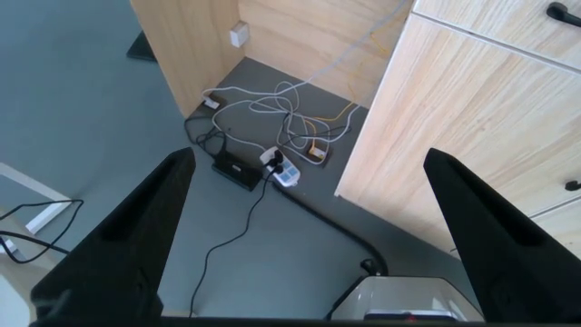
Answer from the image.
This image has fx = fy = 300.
The depth of the surface at column 168, row 140 is 118.1 centimetres.
The depth of the surface at column 291, row 68 is 129.9 centimetres.
The depth of the surface at column 526, row 46 is 44.1 centimetres.
The depth of the surface at column 167, row 51 is 99.6 centimetres.
The depth of the surface at column 88, row 189 is 107.1 centimetres.
The depth of the surface at column 295, row 93 is 129.5 centimetres.
Seen from the camera, the surface at column 236, row 25 lies at a depth of 122.7 centimetres.
Straight-line distance, the surface at column 88, row 189 to the surface at column 291, row 68: 90.3 centimetres.
